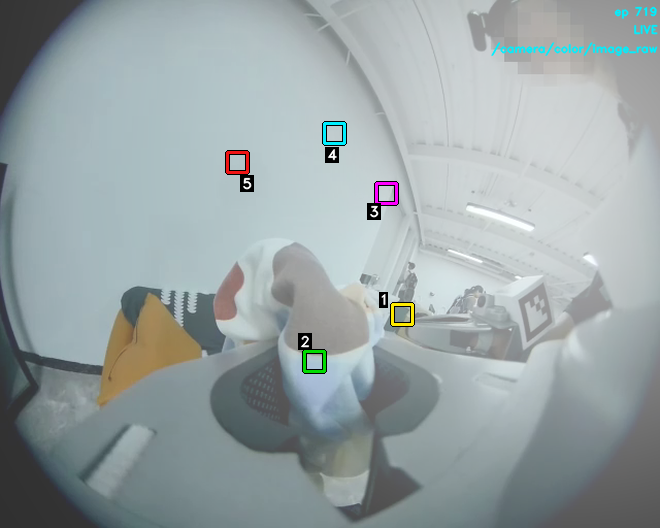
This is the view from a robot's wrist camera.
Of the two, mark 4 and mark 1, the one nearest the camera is mark 4.
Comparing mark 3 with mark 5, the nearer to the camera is mark 5.
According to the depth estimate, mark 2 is 2.3 inches from the camera.
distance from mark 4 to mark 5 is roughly 31.4 inches
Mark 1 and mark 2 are 124.8 inches apart.
